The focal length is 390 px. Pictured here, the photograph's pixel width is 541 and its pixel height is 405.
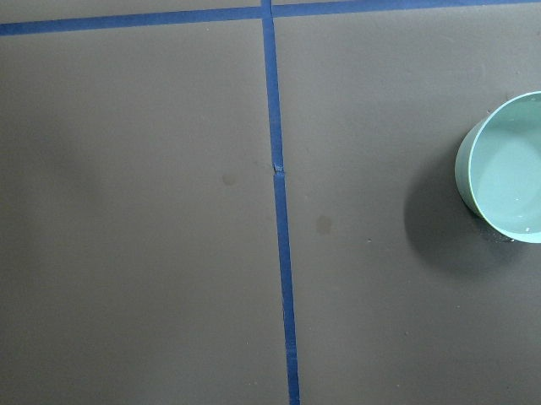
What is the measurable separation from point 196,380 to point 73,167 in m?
0.215

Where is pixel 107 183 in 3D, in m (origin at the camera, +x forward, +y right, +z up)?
(0.334, -0.139, 0.018)

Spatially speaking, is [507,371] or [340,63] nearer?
[340,63]

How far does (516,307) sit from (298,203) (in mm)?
222

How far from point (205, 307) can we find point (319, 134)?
0.594 ft

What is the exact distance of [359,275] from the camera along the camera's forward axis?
0.350m

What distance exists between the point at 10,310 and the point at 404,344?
0.349 metres

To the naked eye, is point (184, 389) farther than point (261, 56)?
Yes

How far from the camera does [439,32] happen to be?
0.334 metres

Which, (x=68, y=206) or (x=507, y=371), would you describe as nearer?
(x=68, y=206)

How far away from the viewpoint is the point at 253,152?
1.105 ft

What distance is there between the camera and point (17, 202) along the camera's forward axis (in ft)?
1.092

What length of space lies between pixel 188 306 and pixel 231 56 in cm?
21.8

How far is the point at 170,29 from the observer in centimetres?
32.6

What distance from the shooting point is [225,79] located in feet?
1.085

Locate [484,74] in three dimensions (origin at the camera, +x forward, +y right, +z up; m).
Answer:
(0.338, 0.184, 0.113)

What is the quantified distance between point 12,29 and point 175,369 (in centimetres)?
31.9

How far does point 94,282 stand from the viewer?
341 millimetres

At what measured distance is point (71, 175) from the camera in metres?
0.333

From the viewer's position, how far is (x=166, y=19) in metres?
0.325

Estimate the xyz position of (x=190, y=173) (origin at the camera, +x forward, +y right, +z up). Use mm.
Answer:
(336, -69, 27)
